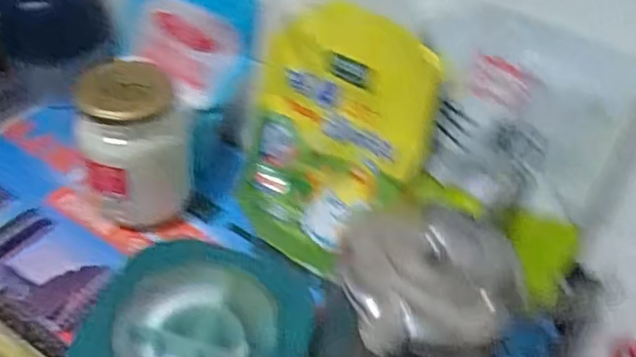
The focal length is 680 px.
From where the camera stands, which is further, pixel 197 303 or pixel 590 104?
pixel 197 303

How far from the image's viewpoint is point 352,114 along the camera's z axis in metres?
0.502

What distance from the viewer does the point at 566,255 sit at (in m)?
0.470

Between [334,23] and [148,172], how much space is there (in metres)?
0.179

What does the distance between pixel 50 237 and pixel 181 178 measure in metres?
0.113

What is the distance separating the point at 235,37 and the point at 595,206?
306 mm

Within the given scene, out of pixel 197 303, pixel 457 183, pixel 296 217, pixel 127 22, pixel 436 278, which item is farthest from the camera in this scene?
pixel 127 22

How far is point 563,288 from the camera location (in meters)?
0.489

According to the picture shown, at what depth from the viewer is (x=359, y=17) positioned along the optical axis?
1.528 ft

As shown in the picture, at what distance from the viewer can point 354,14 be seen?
0.471 metres

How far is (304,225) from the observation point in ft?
1.749

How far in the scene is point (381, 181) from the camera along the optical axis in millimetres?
505

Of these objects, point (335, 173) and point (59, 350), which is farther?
point (335, 173)

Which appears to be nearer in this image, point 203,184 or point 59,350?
point 59,350

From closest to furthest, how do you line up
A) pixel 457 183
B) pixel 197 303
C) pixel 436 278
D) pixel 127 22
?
pixel 436 278 < pixel 197 303 < pixel 457 183 < pixel 127 22

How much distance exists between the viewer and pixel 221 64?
589mm

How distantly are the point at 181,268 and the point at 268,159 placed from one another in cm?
13.2

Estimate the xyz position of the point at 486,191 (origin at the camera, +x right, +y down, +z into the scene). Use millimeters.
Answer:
(117, 9, 471)

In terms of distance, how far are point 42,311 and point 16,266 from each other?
4.9 centimetres

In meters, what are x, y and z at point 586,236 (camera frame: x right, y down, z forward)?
(0.180, 0.039, 0.456)

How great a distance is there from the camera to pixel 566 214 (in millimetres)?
455

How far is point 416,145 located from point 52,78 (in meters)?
0.353

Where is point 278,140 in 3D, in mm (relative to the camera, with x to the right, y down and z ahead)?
(-31, -30, 537)
